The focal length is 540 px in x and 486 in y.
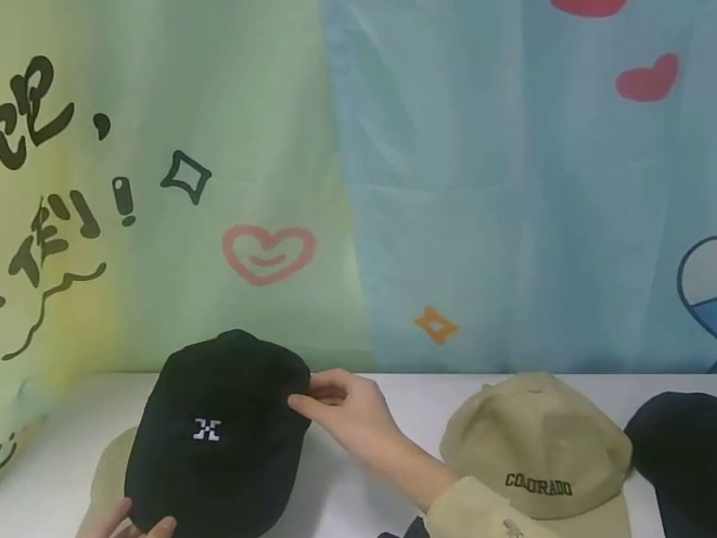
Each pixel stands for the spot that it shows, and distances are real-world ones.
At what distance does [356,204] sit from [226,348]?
242mm

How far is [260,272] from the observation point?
0.724m

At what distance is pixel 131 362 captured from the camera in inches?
31.14

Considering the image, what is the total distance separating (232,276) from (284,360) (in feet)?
0.746

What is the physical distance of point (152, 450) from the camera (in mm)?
541

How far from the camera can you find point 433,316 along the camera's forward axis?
72.5cm

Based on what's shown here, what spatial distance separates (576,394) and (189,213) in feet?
1.733

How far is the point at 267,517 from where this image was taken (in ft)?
1.709

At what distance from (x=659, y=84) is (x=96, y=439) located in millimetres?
818

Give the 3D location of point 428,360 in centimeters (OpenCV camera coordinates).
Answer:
(10.0, 14.6, 78.0)

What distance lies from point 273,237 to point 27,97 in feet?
1.027

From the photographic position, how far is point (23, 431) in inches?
27.43

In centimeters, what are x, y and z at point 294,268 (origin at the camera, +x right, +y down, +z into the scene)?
(-8.8, -0.1, 72.9)

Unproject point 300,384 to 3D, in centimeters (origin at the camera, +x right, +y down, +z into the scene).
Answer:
(-6.2, 13.6, 56.6)

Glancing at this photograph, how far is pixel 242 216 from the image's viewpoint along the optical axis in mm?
688

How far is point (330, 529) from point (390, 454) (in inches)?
6.61

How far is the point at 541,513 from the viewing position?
1.882 feet

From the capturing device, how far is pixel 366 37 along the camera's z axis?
52.3 centimetres
